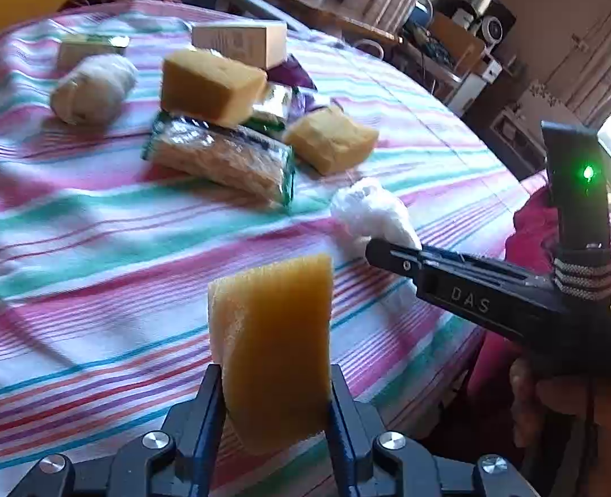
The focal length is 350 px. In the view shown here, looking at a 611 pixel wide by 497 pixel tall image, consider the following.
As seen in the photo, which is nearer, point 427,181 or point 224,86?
point 224,86

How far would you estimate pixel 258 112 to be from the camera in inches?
11.62

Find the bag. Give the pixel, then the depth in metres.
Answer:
(371, 214), 0.227 metres

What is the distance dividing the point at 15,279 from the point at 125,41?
0.915 feet

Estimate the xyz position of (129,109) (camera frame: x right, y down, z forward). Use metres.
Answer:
(-0.145, -0.121, 0.251)

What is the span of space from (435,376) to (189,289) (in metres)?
0.170

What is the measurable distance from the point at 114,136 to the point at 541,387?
31.5 cm

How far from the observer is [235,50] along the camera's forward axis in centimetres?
33.3

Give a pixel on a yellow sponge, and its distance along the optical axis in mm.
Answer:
[275,345], 88 mm

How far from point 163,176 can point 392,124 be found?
36.4cm

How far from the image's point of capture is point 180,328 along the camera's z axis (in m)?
0.153

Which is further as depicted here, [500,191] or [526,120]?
[526,120]

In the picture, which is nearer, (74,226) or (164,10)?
(74,226)

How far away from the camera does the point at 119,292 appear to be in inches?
5.88

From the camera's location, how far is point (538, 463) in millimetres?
136

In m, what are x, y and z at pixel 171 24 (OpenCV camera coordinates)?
(-0.180, -0.328, 0.399)

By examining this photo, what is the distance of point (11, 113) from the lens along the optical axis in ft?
0.605

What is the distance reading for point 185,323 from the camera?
0.511 ft

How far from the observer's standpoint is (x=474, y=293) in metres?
0.137
